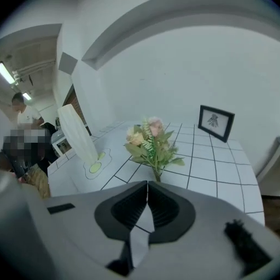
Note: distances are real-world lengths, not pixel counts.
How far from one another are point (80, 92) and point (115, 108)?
1.729 feet

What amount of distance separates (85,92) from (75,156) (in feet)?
2.420

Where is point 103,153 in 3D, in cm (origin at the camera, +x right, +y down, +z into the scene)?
(-14.9, 5.6, 32.7)

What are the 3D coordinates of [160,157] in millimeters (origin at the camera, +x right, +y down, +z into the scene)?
(48, 39, 182)

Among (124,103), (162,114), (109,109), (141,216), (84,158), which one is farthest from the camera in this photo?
(109,109)

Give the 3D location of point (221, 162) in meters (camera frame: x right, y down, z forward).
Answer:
(0.227, 0.063, 0.166)

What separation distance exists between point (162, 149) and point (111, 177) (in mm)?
161

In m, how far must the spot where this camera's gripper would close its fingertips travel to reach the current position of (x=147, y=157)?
0.082

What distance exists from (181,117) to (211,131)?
0.250m

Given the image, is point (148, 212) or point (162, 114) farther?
point (162, 114)

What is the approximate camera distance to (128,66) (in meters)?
0.512

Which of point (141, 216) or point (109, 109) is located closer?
point (141, 216)

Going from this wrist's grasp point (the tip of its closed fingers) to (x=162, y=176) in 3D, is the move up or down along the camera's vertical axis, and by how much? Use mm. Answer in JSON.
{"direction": "down", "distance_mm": 35}

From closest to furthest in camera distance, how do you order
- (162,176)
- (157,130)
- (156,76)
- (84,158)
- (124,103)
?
1. (162,176)
2. (157,130)
3. (84,158)
4. (156,76)
5. (124,103)

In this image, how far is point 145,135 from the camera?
192 millimetres

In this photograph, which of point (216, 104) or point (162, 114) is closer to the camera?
point (216, 104)

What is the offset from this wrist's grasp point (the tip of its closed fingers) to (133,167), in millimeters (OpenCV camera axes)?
(-23, 27, 126)

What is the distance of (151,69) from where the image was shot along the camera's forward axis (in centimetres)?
44.1

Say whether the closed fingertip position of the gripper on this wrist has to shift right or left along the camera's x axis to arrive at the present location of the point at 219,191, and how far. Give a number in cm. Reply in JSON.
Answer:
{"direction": "right", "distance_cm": 16.2}

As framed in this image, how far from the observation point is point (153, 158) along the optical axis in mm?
181

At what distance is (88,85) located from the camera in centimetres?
72.8

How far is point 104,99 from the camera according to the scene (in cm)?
88.2

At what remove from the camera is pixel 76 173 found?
0.255 metres

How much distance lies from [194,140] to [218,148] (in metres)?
0.091

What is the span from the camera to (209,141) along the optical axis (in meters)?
0.249

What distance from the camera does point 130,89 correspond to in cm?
61.9

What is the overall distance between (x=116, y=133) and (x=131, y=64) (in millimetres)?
521
